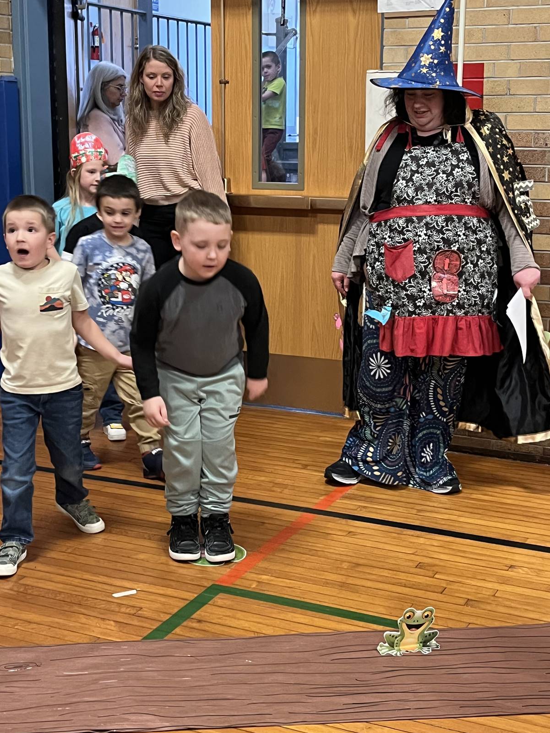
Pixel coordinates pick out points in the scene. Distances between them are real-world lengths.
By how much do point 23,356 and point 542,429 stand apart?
1.90 meters

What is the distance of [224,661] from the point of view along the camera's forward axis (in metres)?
2.41

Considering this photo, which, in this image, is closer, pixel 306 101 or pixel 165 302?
pixel 165 302

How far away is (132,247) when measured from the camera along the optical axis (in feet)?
11.7

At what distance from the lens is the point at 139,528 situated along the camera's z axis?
3.30 metres

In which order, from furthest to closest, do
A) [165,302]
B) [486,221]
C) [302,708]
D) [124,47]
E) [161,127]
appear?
[124,47], [161,127], [486,221], [165,302], [302,708]

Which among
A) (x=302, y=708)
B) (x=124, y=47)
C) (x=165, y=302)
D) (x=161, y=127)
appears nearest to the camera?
(x=302, y=708)

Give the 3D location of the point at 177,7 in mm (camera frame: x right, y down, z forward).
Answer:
(-807, -2976, 8282)

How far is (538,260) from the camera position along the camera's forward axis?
3.91 meters

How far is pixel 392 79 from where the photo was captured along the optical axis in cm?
347

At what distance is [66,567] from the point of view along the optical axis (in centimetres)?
299

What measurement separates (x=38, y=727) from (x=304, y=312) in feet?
9.31

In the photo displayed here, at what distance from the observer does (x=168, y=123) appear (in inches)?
163

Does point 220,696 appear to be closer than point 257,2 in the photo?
Yes

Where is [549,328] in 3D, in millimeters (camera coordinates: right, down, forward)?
(1064, -147, 3940)

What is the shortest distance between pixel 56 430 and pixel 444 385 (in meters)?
1.40

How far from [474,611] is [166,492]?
3.14 feet

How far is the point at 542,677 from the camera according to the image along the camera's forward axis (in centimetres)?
238

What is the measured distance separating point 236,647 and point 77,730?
1.54 feet

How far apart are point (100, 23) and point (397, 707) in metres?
5.89

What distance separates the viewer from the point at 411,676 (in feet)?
7.76

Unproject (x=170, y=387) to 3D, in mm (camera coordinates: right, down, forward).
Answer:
(-304, 62, 2936)
